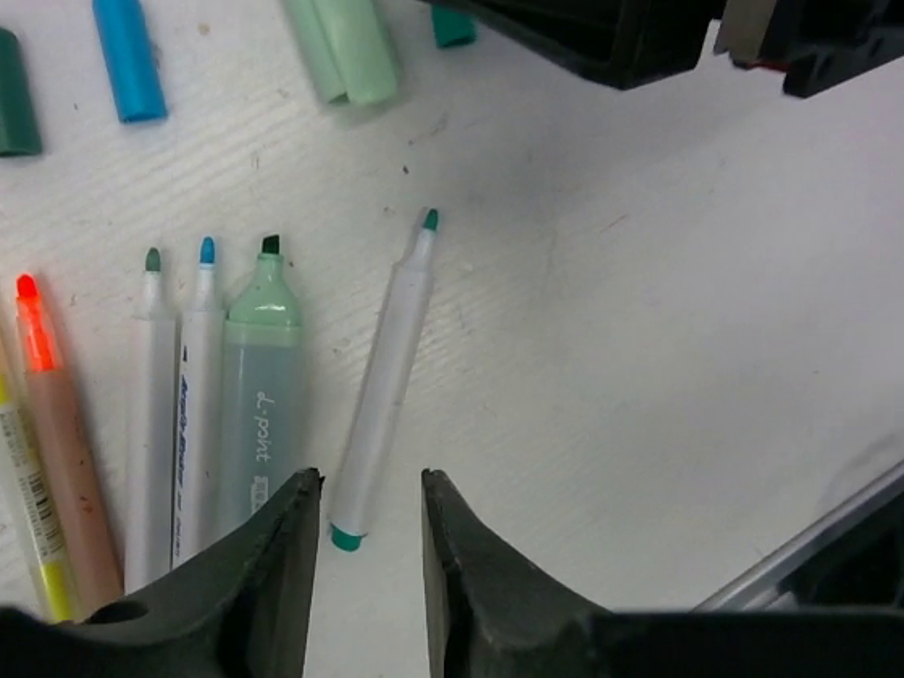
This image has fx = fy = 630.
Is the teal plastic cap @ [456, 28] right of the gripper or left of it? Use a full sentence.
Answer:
In the photo, the teal plastic cap @ [456, 28] is found to the right of the gripper.
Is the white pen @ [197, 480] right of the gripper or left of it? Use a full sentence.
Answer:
In the photo, the white pen @ [197, 480] is found to the left of the gripper.
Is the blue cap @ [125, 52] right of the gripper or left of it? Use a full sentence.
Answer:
In the photo, the blue cap @ [125, 52] is found to the left of the gripper.
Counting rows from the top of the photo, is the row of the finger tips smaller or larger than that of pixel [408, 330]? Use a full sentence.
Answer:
The row number is larger for the finger tips.
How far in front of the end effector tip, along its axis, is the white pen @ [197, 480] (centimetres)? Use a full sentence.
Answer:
The remaining forward travel before the fingers are even with the white pen @ [197, 480] is 2.6 cm.
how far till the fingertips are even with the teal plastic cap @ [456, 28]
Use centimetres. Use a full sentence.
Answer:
The approach-axis offset between the TCP and the teal plastic cap @ [456, 28] is 12.0 cm.
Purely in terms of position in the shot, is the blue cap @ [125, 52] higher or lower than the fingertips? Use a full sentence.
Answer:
In the shot, the blue cap @ [125, 52] appears higher than the fingertips.
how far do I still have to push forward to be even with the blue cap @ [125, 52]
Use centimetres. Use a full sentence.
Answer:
The blue cap @ [125, 52] lies ahead of the gripper tips, along the gripper axis, by 9.3 cm.
